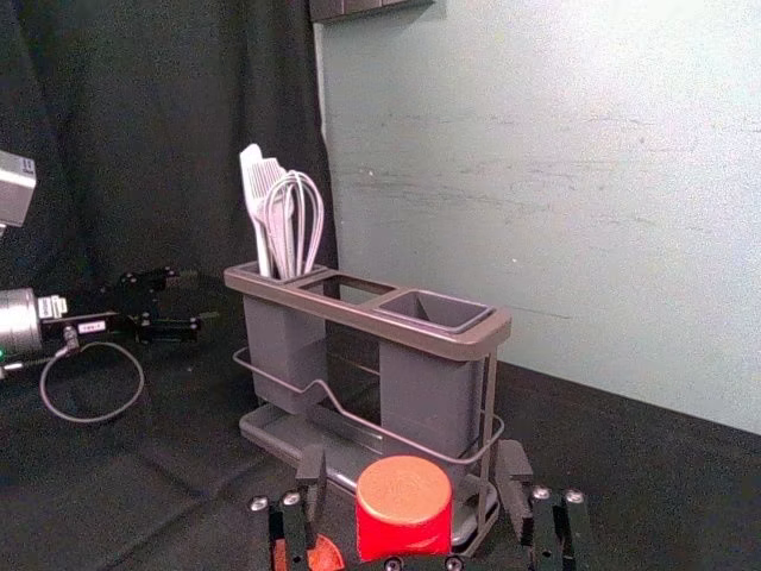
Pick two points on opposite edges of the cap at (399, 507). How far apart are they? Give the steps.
Real span ≈ 2.8 cm
Opposite edges: (355, 509), (452, 506)
Apparent span = √((452 − 355)² + (509 − 506)²) = 97 px
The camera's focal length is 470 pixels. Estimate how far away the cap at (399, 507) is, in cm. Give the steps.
Distance = focal length × real span / apparent span = 470 × 2.8 / 97 = 13.6 cm
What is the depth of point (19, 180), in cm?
32.6
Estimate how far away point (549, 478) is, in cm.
38.4
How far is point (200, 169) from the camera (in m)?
0.88
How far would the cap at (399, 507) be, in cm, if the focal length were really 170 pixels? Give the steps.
Distance = focal length × real span / apparent span = 170 × 2.8 / 97 = 4.9 cm
